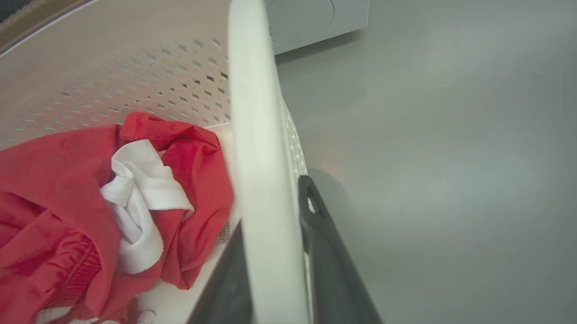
Input: If I'm looking through this camera, how far away is pixel column 560, row 259? (Unit: centimeters) Roughly is fine.
Output: 17
Input: Identify the one closer to the camera: pixel column 553, row 137 or pixel column 447, row 58.
Output: pixel column 553, row 137
Input: What is the depth value of pixel column 410, row 239? (Unit: centimeters) Roughly is fine.
Output: 20
Input: Give an estimate of the distance between pixel column 553, row 137 and pixel column 486, row 156. (Unit: centimeters) Roughly is fine.
Output: 5
Input: How far is pixel column 353, row 170 from me, looking through this camera? (Unit: centimeters) Roughly is fine.
Output: 23
